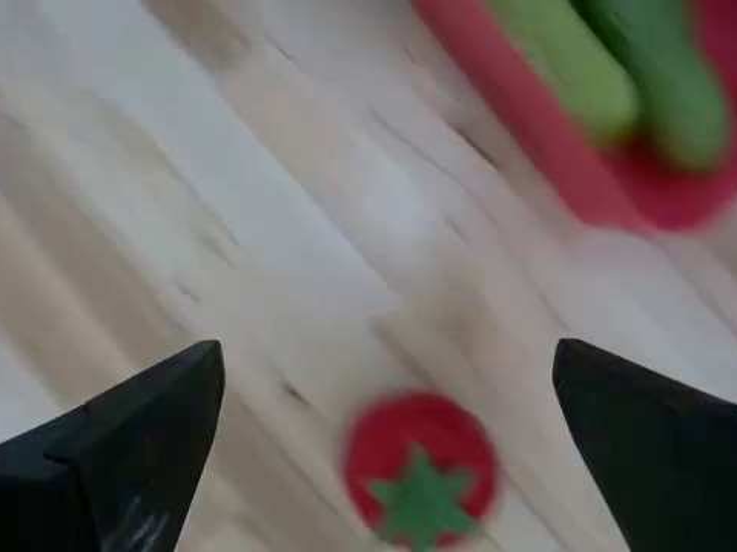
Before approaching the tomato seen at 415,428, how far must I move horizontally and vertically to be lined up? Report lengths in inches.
right 0.7 inches and down 2.8 inches
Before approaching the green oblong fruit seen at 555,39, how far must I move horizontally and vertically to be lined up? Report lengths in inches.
right 3.0 inches and up 3.0 inches
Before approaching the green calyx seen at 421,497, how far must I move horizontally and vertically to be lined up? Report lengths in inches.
right 0.7 inches and down 3.5 inches
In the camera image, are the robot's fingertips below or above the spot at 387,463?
above
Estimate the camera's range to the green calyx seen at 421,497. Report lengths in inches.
7.5 inches
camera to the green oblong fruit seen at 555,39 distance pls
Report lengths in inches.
8.1 inches
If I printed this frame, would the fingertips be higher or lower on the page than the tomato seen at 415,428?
higher
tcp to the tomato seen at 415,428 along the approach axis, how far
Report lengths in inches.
2.8 inches
